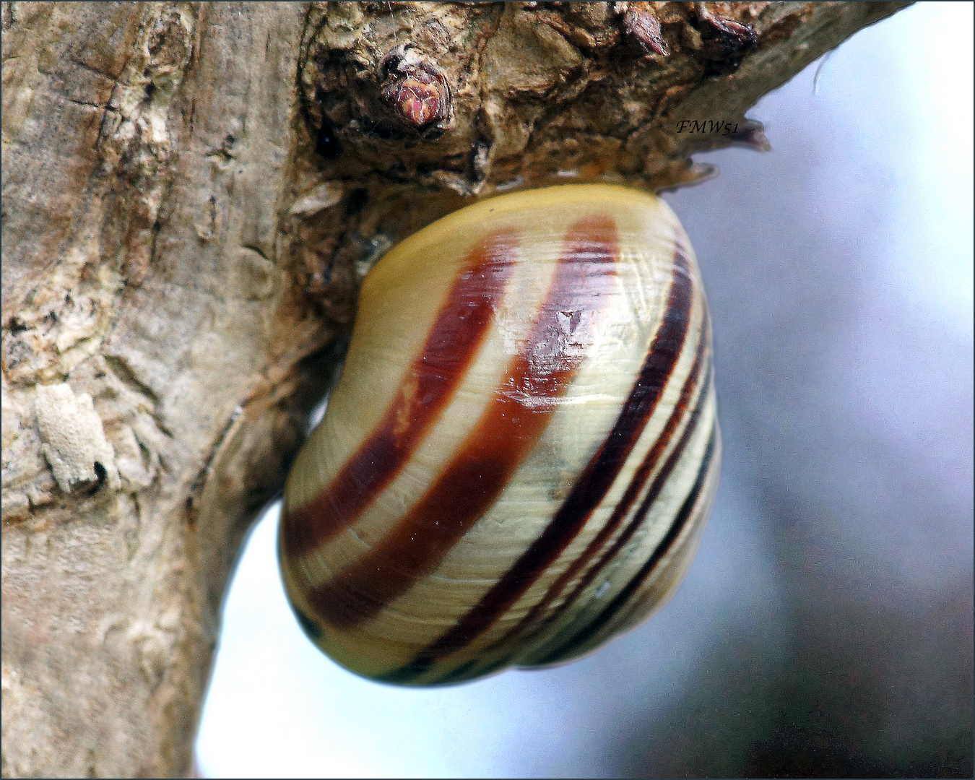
How wide does the snail shell seen at (x=510, y=442) measure (mm)?
Answer:
Around 21 mm, I'd say.
How far back from the lens is the snail shell seen at (x=510, y=442) (mm)?
Answer:
That's 31 mm.
